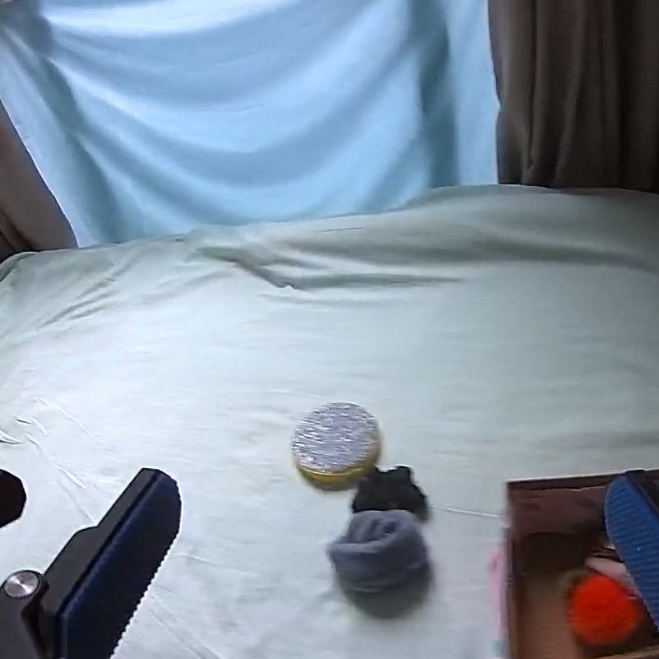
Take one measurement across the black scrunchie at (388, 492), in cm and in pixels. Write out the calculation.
True size ~ 7.0 cm
Opposite edges: (357, 487), (424, 494)
Apparent size = sqrt((424 - 357)**2 + (494 - 487)**2) = 67 px
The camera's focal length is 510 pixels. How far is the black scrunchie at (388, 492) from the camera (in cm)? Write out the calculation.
Distance from the camera = focal length * true size / apparent size = 510 * 7.0 / 67 = 53.3 cm
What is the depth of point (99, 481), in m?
0.564
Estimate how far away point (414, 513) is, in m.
0.502
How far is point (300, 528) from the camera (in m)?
0.506
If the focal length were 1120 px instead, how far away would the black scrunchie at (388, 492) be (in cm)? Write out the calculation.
Distance from the camera = focal length * true size / apparent size = 1120 * 7.0 / 67 = 117.0 cm
